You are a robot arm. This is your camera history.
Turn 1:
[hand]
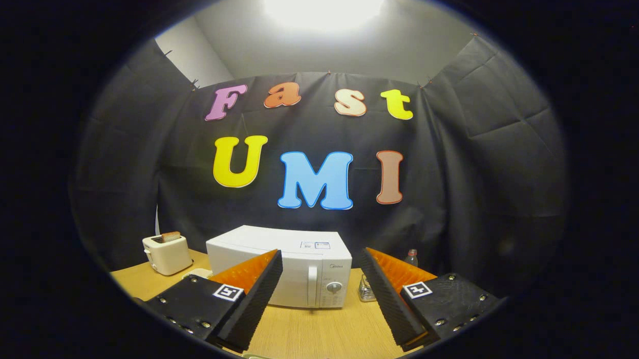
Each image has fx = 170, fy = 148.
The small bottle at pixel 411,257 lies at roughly 39.4 centimeters from the camera.
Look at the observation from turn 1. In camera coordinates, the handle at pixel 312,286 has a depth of 32.8 centimeters.
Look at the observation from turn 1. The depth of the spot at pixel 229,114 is 84.3 centimeters.
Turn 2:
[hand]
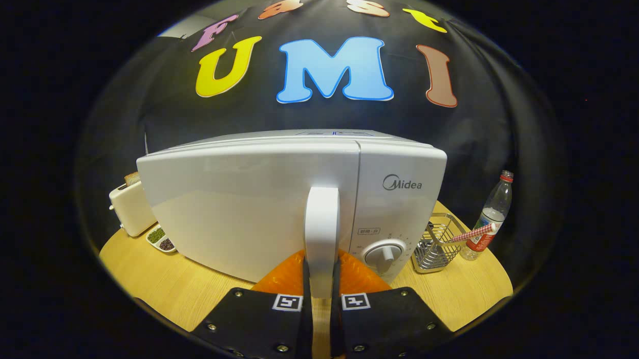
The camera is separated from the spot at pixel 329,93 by 43.8 centimeters.
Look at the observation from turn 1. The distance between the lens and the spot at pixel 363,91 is 85.5 centimeters.
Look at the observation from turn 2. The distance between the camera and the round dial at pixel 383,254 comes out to 12.0 centimeters.
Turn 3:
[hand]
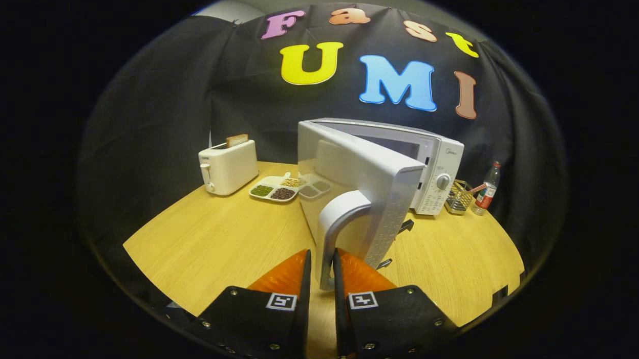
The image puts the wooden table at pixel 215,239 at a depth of 29.9 centimeters.
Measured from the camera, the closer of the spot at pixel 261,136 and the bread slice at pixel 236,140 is the bread slice at pixel 236,140.
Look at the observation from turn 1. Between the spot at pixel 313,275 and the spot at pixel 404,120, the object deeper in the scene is the spot at pixel 404,120.
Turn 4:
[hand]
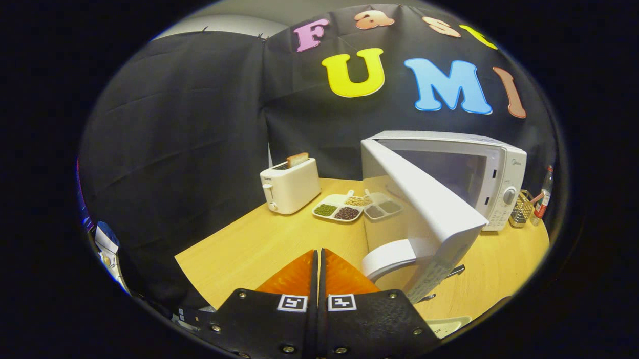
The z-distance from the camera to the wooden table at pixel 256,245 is 39.0 centimeters.
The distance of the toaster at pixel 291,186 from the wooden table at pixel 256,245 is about 22.1 centimeters.
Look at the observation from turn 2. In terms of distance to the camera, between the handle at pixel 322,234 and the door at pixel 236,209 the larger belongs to the door.
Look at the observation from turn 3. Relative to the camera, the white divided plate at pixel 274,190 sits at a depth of 51.8 centimeters.
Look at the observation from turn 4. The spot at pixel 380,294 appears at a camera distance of 6.3 centimeters.
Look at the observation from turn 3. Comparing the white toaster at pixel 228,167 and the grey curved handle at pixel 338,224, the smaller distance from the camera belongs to the grey curved handle.
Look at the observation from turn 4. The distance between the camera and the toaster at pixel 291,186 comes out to 50.0 centimeters.
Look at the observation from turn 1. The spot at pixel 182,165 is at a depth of 74.7 centimeters.
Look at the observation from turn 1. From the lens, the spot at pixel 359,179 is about 77.3 centimeters away.
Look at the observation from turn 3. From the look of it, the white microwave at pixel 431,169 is 32.8 centimeters from the camera.
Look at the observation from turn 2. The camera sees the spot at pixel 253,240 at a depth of 13.4 centimeters.
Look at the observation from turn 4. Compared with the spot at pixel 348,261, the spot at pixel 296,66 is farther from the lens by 43.8 centimeters.
